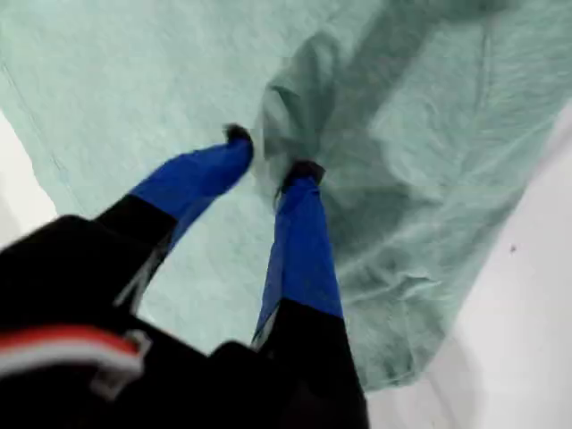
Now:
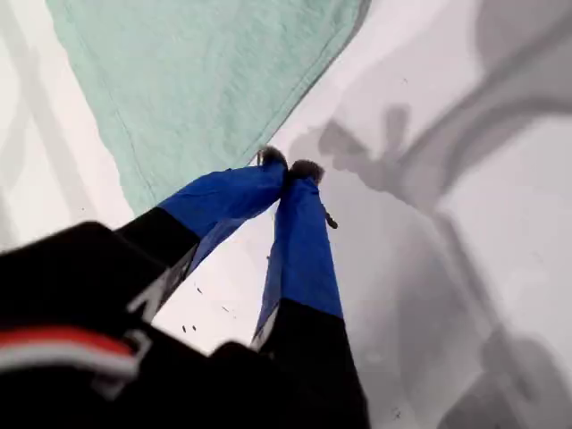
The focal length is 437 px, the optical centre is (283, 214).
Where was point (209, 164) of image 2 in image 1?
[231, 312]
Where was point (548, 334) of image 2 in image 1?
out of view
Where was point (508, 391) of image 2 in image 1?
out of view
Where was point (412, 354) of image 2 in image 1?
out of view
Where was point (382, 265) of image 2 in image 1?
[375, 414]
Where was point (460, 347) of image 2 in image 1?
out of view
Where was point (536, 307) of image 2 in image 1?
out of view
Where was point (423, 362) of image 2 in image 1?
out of view
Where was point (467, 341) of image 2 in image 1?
out of view
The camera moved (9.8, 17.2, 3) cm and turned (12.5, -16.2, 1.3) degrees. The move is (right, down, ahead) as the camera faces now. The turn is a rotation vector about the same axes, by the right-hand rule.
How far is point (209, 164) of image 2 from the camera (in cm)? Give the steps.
Match in image 1: (231, 312)
Lens distortion: small
Corrected for the turn = (231, 312) rotated by (-12.5, 16.2, -1.3) degrees = (360, 421)
Shift in y = 421 - 164 = 257 px
Pixels from centre = 421 - 214 = 207 px
Depth = (focal length · move down - pixels from centre · move ahead) / shift = (437 · 17.2 - 207 · 3) / 257 = (7516.4 - 621) / 257 = 6895.4 / 257 = 26.8 cm
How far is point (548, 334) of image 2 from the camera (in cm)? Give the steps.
Match in image 1: out of view, so can't triangulate
Depth by eye ≈ 16.8 cm
